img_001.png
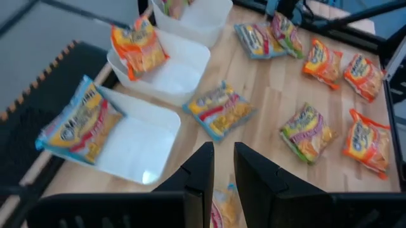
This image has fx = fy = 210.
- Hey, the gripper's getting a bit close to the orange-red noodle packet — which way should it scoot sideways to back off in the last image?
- right
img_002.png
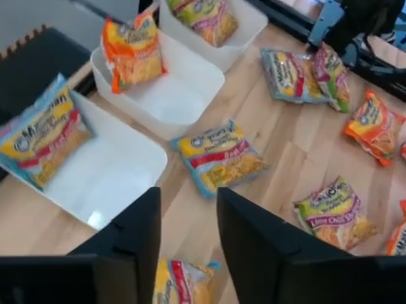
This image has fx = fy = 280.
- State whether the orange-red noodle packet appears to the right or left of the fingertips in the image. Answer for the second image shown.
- left
